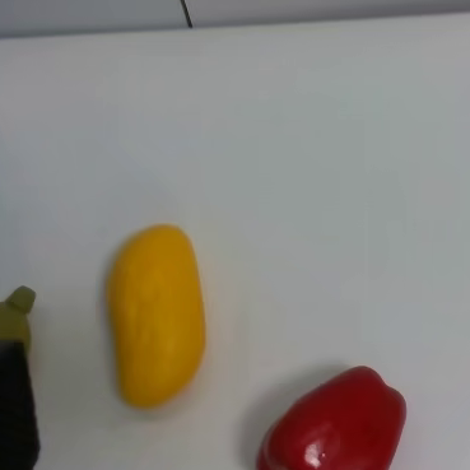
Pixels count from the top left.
- How far ahead of the fingertips, along the approach axis, is the mango located at column 154, row 296 (m)?
- Roughly 0.33 m ahead of the tips.
- How far ahead of the fingertips, along the approach axis, is the pepper located at column 327, row 454 (m)?
- Roughly 0.23 m ahead of the tips.
- Move the jaws to point at the pepper located at column 327, row 454: how far each way (m)?
- That's 0.01 m to the left and 0.21 m down.
- Sideways distance, fingertips to the mango located at column 154, row 296 (m)?
- 0.12 m to the left, approximately.
